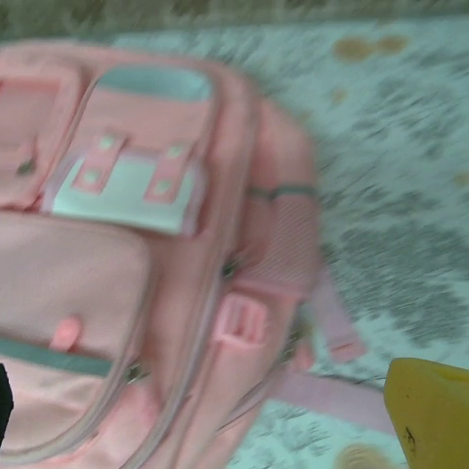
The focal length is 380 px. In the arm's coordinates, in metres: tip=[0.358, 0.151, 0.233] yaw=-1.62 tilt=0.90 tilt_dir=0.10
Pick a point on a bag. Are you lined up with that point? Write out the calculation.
Bag: at (70, 244)
Where the gripper would land if lowered straight down: (241, 402)
Gap right in the picture ≈ -0.107 m
Gap up in the picture ≈ 0.100 m
Picture right, in the arm's axes = (cos(yaw), sin(yaw)) = (cos(-1.62), sin(-1.62)) = (-0.049, -0.999)
Picture up, in the arm's axes = (-sin(yaw), cos(yaw)) = (0.999, -0.049)
Move = gap right · picture right + gap up · picture up = -0.107 · (-0.049, -0.999) + 0.100 · (0.999, -0.049) = (0.105, 0.102) m
Target = tip + move = (0.358, 0.151) + (0.105, 0.102) = (0.463, 0.253) m
Distance to move = √(0.105² + 0.102²) = 0.146 m
Lined up (within 0.02 m)? 0.146 ≥ 0.02, so no
